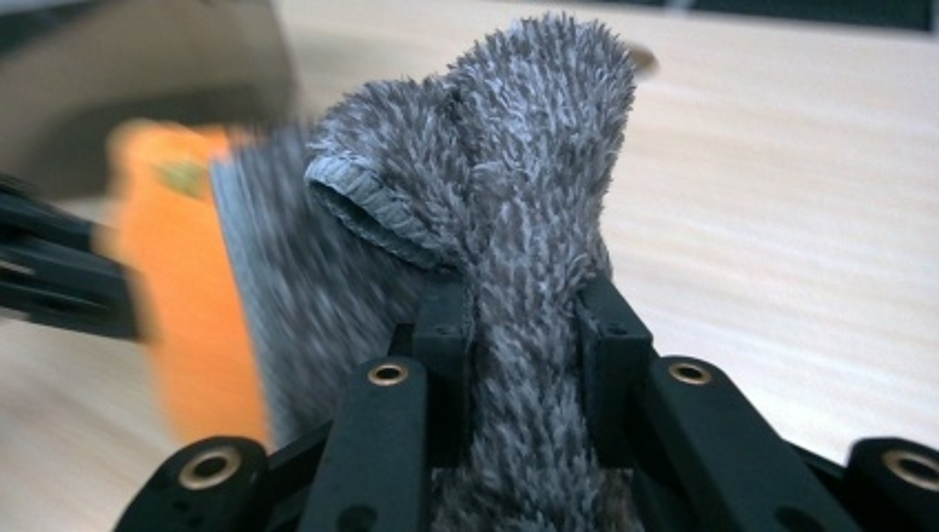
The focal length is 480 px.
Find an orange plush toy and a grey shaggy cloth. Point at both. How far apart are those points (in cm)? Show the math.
Orange plush toy: pixel (160, 238), depth: about 14.0 cm
Grey shaggy cloth: pixel (455, 165), depth: about 9.4 cm
Offset across the image: about 8.8 cm
Depth offset = 14.0 - 9.4 = 4.6 cm
Distance = sqrt(offset across the image^2 + depth offset^2) = sqrt(8.8^2 + 4.6^2) = 9.9 cm
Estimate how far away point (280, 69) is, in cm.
35.3
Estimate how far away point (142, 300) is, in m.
0.141
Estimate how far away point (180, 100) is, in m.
0.340
